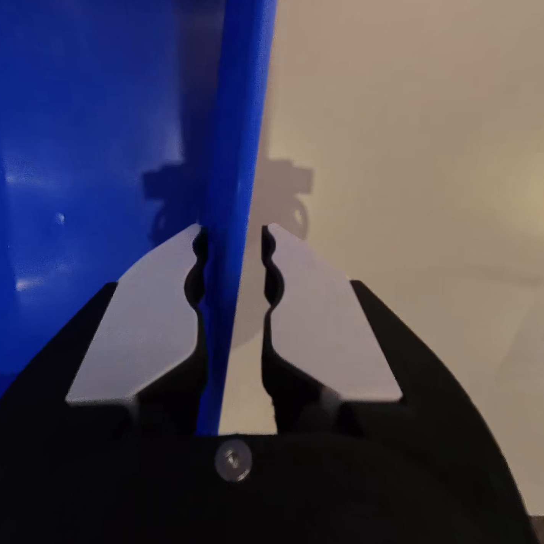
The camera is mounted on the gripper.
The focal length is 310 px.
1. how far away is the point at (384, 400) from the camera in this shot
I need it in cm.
Around 6.9 cm.
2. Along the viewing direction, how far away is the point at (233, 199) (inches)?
Around 3.5 in.
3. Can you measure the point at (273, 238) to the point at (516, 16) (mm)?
Around 177 mm.
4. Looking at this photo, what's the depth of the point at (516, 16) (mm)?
Around 161 mm.
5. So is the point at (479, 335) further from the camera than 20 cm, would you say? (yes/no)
Yes.
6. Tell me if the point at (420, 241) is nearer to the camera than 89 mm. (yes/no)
No.
